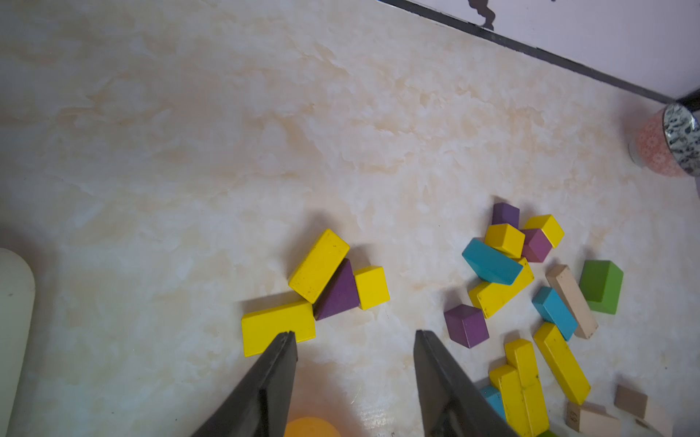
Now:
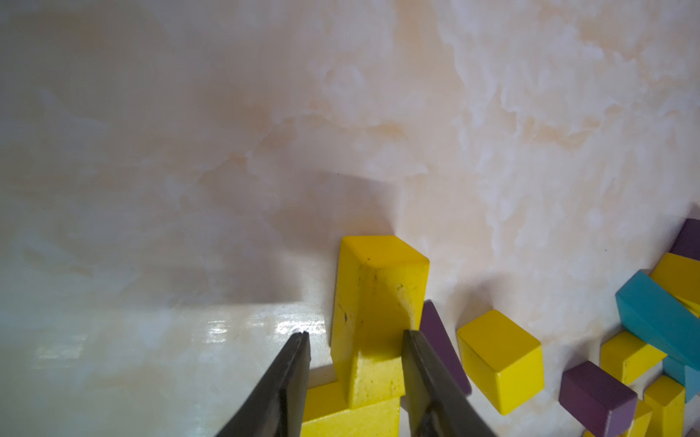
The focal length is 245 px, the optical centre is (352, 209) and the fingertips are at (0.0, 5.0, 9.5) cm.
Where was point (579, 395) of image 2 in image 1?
[454, 323]
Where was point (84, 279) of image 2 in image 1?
[157, 244]
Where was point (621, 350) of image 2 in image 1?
[476, 290]
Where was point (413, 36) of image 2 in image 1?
[295, 140]
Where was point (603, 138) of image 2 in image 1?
[408, 167]
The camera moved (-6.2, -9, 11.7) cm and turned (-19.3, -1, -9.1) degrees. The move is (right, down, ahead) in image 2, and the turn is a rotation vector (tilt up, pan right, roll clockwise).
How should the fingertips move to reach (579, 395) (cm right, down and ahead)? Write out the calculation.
Match in image 1: (454, 323)
Lens distortion: small
With the camera's turn undone = (454, 323) rotated by (19.3, 1, 9.1) degrees = (437, 247)
Parallax in y = 247 - 395 = -148 px
Pixels from centre = 247 - 209 = 38 px
Depth = (focal length * move down - pixels from centre * move ahead) / parallax = (245 * (-9) - 38 * 11.7) / (-148) = (-2205 - 444.6) / (-148) = -2649.6 / (-148) = 17.9 cm
Right of the camera ≈ 16.5 cm
Down from the camera ≈ 12.9 cm
From the fingertips = (right, down, depth) - fingertips = (16.5, 12.9, 17.9) - (0.0, 5.0, 9.5) = (16.5, 7.9, 8.4) cm
Between the fingers? no
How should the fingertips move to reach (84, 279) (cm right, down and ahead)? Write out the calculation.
Match in image 1: (157, 244)
Lens distortion: small
With the camera's turn undone = (157, 244) rotated by (19.3, 1, 9.1) degrees = (162, 129)
Parallax in y = 129 - 279 = -150 px
Pixels from centre = 129 - 209 = -80 px
Depth = (focal length * move down - pixels from centre * move ahead) / parallax = (245 * (-9) - (-80) * 11.7) / (-150) = (-2205 - (-936)) / (-150) = -1269 / (-150) = 8.5 cm
Right of the camera = (x - centre x) * depth / focal length = (84 - 352) * 8.5 / 245 = -9.3 cm
Down from the camera = (y - centre y) * depth / focal length = (279 - 209) * 8.5 / 245 = 2.4 cm
From the fingertips = (right, down, depth) - fingertips = (-9.3, 2.4, 8.5) - (0.0, 5.0, 9.5) = (-9.3, -2.6, -1.0) cm
Between the fingers? no
